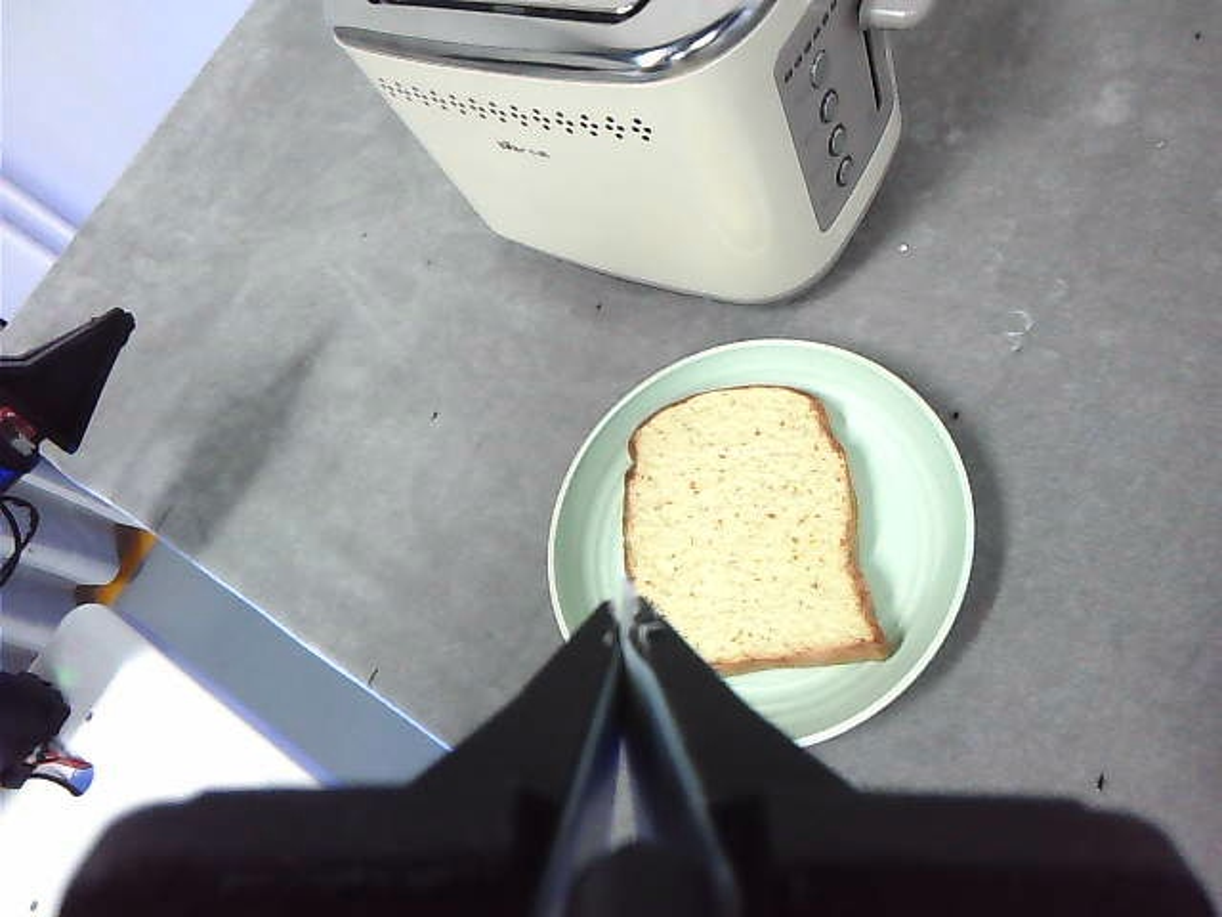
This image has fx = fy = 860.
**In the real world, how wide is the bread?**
I'd put it at 11.0 cm.

